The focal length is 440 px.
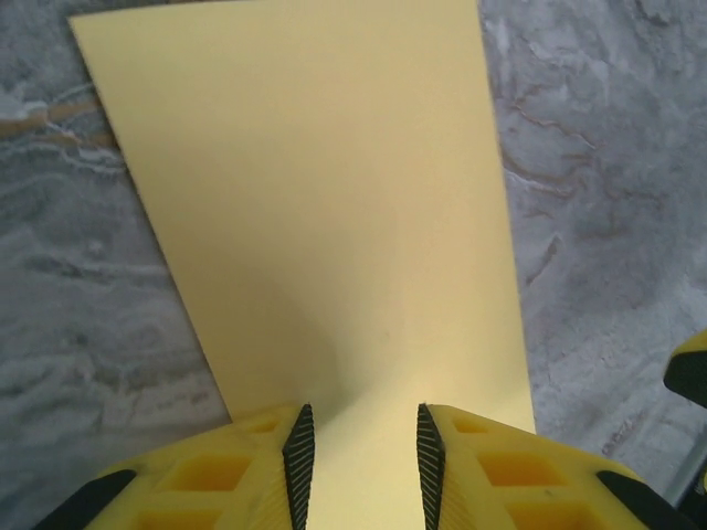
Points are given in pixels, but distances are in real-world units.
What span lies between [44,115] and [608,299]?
198mm

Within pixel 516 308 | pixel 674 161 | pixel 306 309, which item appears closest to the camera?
pixel 306 309

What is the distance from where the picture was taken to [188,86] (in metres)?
0.072

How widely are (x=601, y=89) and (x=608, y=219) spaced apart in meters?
0.050

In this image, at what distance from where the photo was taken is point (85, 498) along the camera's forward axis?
5.7 cm

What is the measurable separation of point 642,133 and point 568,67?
0.223 feet

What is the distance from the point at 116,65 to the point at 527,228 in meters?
0.119

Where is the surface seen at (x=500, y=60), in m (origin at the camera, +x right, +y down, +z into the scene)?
(0.040, -0.058, 0.121)

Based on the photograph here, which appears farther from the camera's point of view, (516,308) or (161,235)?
(516,308)

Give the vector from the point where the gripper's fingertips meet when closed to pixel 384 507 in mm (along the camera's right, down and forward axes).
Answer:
(6, 29, 22)

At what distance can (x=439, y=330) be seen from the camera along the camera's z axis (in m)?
0.119

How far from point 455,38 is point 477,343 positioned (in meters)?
0.085

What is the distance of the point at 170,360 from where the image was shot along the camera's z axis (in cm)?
7.6

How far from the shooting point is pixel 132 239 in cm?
7.0

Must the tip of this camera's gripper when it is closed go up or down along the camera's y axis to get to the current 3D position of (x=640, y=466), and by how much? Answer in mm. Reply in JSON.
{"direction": "down", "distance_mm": 76}

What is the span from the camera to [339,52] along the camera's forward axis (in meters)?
0.089

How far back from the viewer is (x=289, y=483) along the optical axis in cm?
6.9

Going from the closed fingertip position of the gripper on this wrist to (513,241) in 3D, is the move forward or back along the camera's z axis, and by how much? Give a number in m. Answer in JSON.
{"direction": "forward", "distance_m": 0.043}

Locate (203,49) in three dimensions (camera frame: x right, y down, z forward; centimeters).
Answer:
(-2.6, -3.7, 7.3)

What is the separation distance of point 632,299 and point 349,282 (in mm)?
166

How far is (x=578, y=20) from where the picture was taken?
0.143 meters

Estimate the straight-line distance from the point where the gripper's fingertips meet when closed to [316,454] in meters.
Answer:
0.015

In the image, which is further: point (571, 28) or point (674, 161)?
point (674, 161)

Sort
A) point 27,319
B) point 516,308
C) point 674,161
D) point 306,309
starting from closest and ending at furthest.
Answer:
1. point 27,319
2. point 306,309
3. point 516,308
4. point 674,161

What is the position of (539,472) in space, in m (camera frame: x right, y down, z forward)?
(0.028, 0.032, 0.067)

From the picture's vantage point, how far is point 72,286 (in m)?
0.066
